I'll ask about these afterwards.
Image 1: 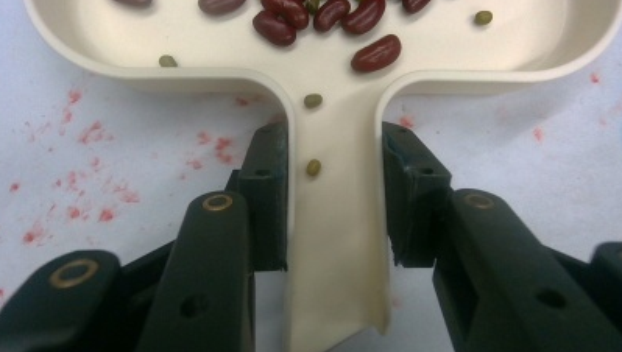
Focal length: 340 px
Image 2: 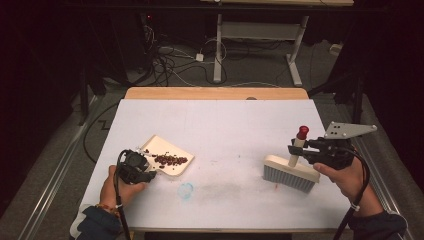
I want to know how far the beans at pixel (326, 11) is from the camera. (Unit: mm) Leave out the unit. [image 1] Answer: 100
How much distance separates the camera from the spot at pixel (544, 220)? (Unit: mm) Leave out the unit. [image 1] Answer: 112
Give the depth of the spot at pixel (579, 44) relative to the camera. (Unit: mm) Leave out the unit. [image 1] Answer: 94
